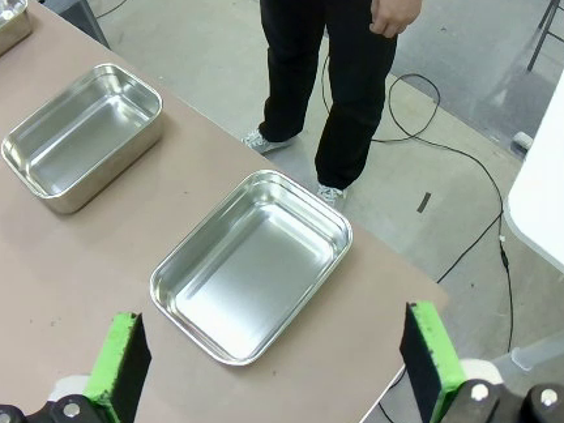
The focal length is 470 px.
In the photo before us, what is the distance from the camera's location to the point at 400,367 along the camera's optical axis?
44.6cm

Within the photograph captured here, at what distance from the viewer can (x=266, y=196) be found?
0.501m

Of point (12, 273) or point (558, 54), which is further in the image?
point (558, 54)

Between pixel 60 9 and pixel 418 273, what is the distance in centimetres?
143.9

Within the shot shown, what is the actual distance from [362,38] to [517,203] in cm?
55.4

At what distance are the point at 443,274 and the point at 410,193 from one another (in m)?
0.306

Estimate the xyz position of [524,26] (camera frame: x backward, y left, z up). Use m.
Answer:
(-2.069, -1.261, 0.926)

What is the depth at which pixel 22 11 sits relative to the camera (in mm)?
605

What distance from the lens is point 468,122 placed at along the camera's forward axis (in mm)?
1738

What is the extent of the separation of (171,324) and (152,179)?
0.176 m

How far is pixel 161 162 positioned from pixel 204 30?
161.2 cm

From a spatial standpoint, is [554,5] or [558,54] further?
[558,54]

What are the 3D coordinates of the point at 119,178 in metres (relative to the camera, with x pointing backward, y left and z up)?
(-0.533, 0.192, 0.039)

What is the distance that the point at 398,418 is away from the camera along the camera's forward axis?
4.079 ft

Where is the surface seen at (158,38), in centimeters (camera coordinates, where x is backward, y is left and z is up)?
(-194.0, 54.2, 76.7)

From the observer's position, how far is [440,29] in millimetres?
2006

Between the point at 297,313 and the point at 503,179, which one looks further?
the point at 503,179

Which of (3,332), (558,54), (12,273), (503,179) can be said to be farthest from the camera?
(558,54)

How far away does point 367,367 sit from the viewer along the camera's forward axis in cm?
44.5

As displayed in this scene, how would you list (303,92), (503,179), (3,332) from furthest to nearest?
(503,179) > (303,92) > (3,332)

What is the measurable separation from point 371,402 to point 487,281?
1.178 m

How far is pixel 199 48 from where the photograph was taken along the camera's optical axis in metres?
1.907

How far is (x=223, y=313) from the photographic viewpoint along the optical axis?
467mm
